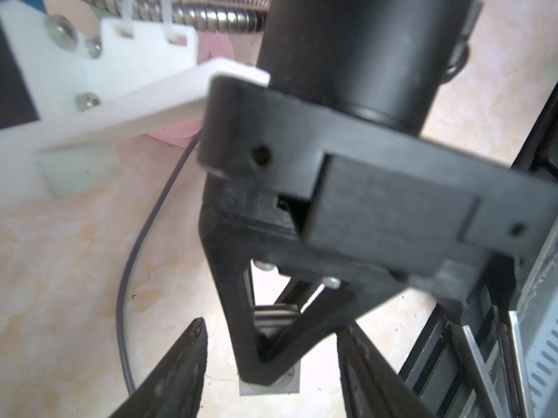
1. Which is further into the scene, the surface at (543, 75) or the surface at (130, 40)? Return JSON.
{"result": "surface at (543, 75)"}
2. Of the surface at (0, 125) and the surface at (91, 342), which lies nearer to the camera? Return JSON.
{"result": "surface at (0, 125)"}
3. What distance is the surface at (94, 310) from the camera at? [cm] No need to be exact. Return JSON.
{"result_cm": 19}
